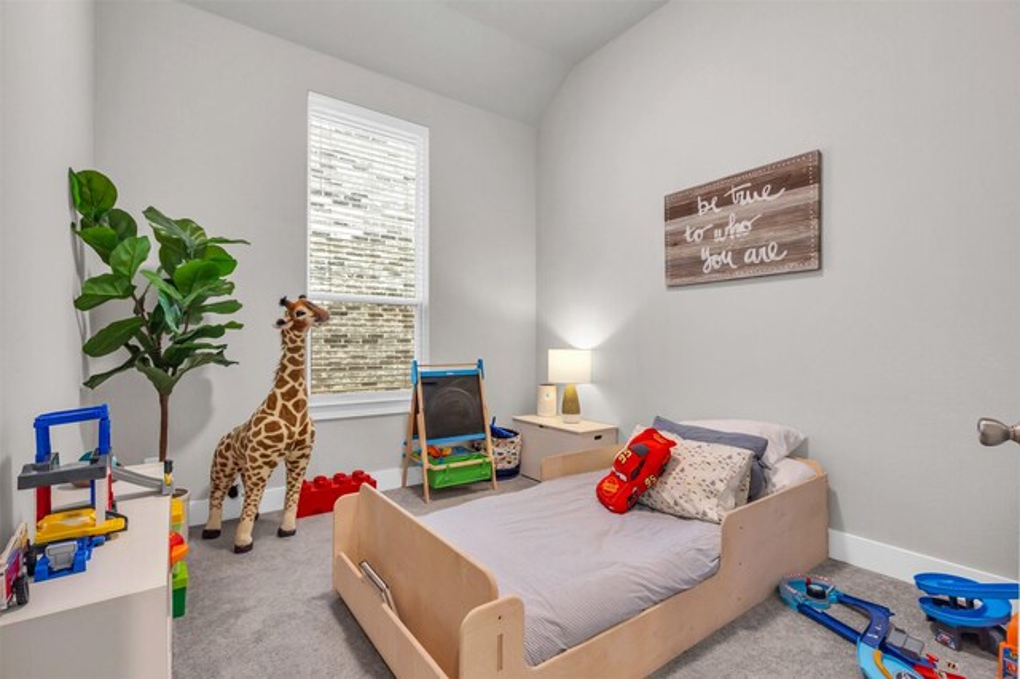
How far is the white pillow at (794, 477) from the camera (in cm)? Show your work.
Edges: (767, 486), (815, 468)
Physical size: about 24.2 cm
Apparent size = sqrt((815 - 767)^2 + (486 - 468)^2) = 51 px
Focal length: about 480 px
Depth = focal length * physical size / apparent size = 480 * 24.2 / 51 = 227.8 cm
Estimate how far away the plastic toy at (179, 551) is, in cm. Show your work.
Edges: (173, 532), (173, 567)
Physical size: about 12.0 cm
Apparent size = 567 - 532 = 35 px
Depth = focal length * physical size / apparent size = 480 * 12.0 / 35 = 164.6 cm
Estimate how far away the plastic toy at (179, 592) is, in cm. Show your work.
Edges: (180, 560), (180, 617)
Physical size: about 20.8 cm
Apparent size = 617 - 560 = 57 px
Depth = focal length * physical size / apparent size = 480 * 20.8 / 57 = 175.2 cm
